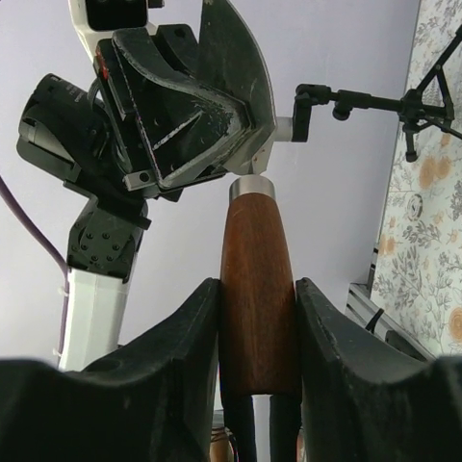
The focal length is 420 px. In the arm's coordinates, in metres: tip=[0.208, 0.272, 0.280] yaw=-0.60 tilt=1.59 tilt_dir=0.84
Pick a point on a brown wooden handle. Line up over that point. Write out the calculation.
Brown wooden handle: pixel (258, 260)
Where the gripper would land: right of the image
Gap right in the image ~ 0.018 m (measured parallel to the ground, though from here the point appears left of the landing spot)
Gap up in the image ~ -0.006 m
Image right, in the arm's axes = (cos(yaw), sin(yaw)) = (cos(-0.60), sin(-0.60)) = (0.825, -0.565)
Image up, in the arm's axes = (-sin(yaw), cos(yaw)) = (0.565, 0.825)
Move = gap right * image right + gap up * image up = 0.018 * (0.825, -0.565) + (-0.006) * (0.565, 0.825) = (0.011, -0.015) m
New position = tip + move = (0.208, 0.272) + (0.011, -0.015) = (0.219, 0.257) m
Length of the move = sqrt(0.011**2 + (-0.015)**2) = 0.019 m
Lined up before moving (within 0.02 m)? 0.019 < 0.02, so yes
